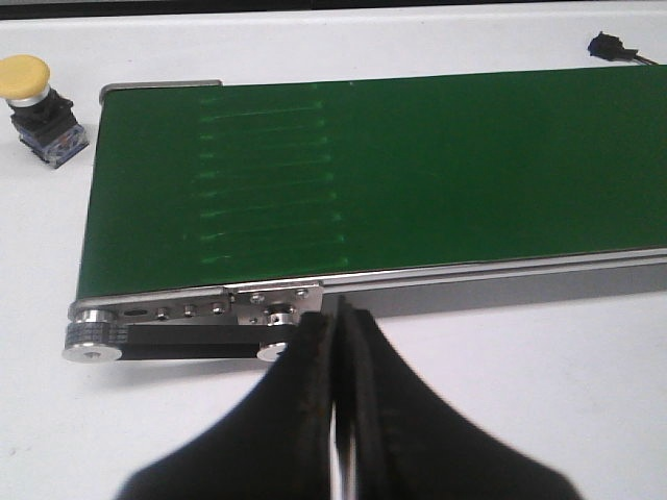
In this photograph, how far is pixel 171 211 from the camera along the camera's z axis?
29.6 cm

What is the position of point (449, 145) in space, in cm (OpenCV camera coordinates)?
(7.5, -5.3, 33.3)

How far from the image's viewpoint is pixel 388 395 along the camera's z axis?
3.10 inches

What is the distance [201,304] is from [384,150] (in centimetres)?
14.8

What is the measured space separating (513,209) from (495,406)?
0.398 feet

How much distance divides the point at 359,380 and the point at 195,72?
416 mm

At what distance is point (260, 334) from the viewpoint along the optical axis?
0.285 meters

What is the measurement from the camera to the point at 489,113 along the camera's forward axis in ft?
1.146

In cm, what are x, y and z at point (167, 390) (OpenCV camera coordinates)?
(-10.1, 9.9, 31.1)

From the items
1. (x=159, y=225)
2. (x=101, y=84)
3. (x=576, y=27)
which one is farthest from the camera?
(x=576, y=27)

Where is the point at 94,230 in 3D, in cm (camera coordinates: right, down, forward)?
(-13.4, 0.2, 28.7)

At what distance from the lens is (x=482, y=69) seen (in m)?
0.474

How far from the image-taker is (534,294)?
348mm

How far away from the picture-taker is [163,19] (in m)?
0.483

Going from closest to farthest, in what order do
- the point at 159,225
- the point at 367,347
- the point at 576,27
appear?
the point at 367,347 → the point at 159,225 → the point at 576,27

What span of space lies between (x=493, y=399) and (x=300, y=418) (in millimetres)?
278

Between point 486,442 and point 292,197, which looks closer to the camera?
point 486,442

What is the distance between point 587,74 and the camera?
0.374 meters

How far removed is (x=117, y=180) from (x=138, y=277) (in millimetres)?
67

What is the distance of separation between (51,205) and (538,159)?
338 mm

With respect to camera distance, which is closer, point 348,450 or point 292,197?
point 348,450

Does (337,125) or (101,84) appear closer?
(337,125)

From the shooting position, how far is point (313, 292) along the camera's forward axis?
284 millimetres
